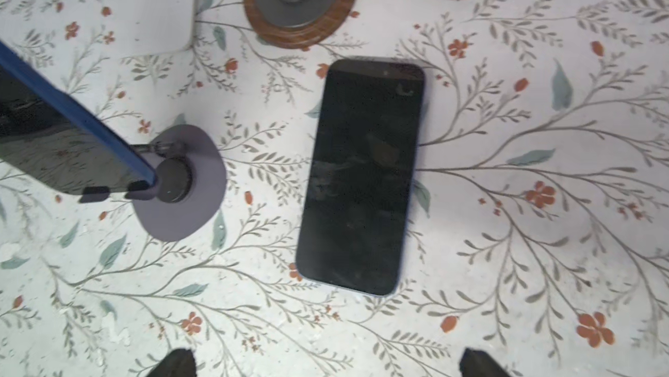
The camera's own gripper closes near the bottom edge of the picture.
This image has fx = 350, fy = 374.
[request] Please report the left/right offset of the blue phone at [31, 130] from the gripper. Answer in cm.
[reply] 14.0 cm to the left
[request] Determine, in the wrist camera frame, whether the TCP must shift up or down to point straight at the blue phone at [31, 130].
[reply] up
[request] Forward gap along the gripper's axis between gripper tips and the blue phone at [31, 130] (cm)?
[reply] 9.6 cm
